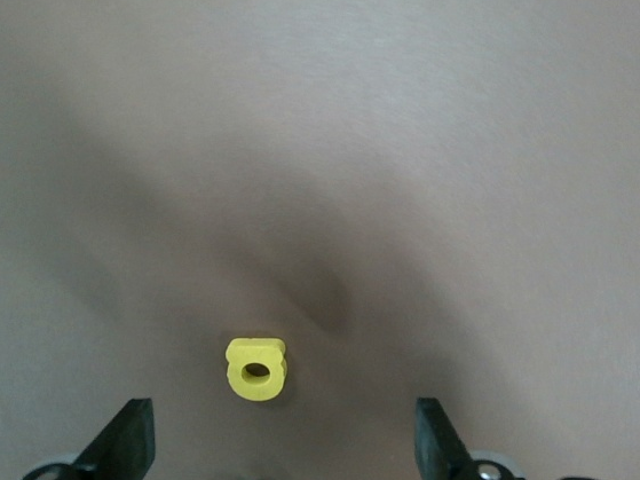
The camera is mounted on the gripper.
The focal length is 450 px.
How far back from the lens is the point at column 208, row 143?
about 17.2 cm
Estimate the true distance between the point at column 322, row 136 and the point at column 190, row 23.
about 6.4 cm
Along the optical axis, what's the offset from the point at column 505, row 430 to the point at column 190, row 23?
about -2.6 cm
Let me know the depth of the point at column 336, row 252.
about 17.8 cm
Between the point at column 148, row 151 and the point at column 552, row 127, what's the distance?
about 15.4 cm
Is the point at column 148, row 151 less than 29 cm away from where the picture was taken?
yes
